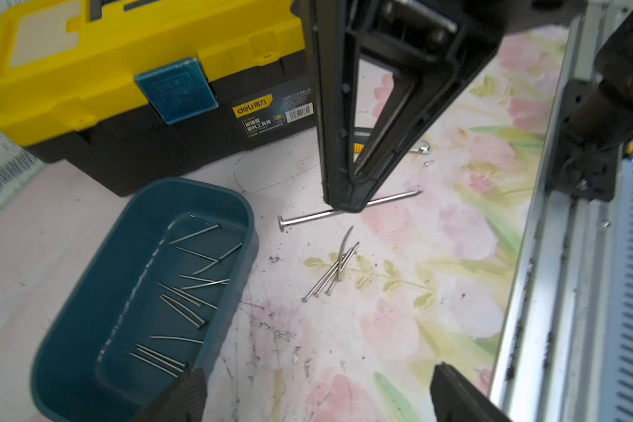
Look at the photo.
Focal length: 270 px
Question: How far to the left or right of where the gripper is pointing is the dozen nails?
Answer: About 165 mm to the left.

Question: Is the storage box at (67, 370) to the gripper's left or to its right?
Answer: Left, no doubt.

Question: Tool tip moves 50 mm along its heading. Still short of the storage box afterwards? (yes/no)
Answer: Yes

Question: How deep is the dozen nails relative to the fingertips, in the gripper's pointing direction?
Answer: Close to 201 mm.

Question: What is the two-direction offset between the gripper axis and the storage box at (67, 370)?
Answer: Go 257 mm to the left and 155 mm down.

